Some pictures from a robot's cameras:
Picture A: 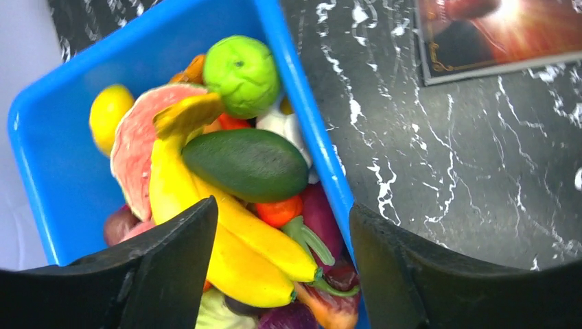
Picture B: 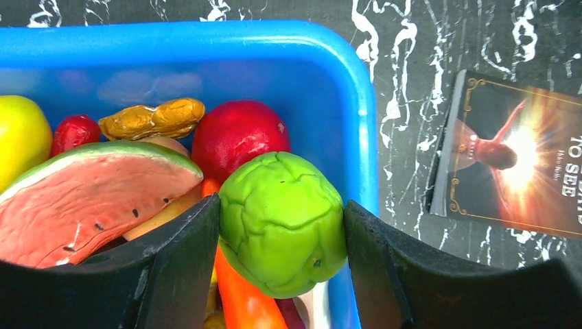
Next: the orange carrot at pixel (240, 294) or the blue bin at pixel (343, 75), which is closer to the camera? the blue bin
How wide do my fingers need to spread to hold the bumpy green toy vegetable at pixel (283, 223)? roughly 6.0 cm
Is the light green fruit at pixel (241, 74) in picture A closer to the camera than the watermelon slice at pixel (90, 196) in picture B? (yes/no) no
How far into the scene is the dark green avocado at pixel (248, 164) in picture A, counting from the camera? roughly 21.5 cm
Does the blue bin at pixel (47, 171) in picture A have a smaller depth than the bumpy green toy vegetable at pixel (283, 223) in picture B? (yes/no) no
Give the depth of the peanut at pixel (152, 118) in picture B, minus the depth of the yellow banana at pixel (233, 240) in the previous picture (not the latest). -3.3 cm
